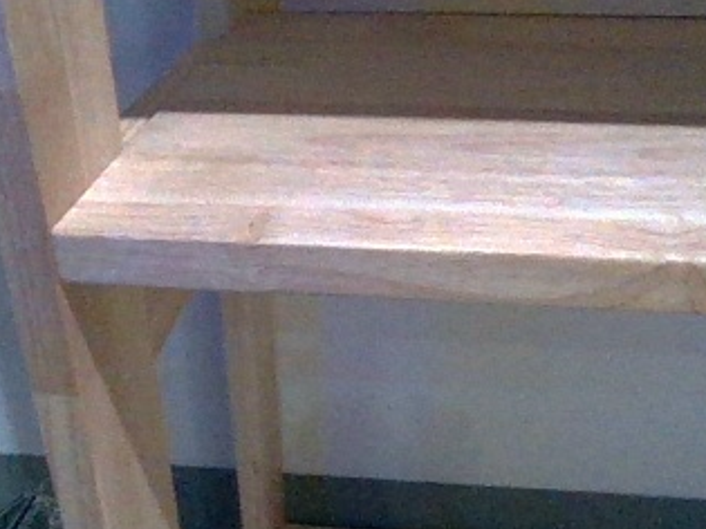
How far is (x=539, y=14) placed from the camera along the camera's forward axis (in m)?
0.477

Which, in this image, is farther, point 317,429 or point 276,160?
point 317,429

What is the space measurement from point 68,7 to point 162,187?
56 mm

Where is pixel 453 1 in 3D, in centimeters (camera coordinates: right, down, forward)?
(5.3, -13.8, 48.1)

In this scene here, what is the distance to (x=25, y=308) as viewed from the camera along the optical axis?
256mm

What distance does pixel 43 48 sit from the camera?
0.239m

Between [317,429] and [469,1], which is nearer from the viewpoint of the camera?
[469,1]

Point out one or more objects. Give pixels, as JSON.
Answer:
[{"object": "dark green baseboard", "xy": [516, 509]}]

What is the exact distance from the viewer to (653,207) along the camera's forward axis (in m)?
0.260

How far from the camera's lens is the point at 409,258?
0.237 m

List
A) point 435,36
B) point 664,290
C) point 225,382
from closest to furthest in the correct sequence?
point 664,290 < point 435,36 < point 225,382

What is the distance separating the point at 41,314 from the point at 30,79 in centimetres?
6.7

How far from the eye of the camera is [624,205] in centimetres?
26.2

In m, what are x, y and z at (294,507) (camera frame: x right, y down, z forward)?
(-0.046, 0.190, 0.686)

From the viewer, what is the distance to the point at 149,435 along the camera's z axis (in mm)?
325

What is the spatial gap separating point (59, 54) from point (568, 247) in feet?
0.484

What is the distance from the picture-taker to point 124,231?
0.798ft

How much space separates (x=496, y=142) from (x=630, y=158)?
4.4 cm
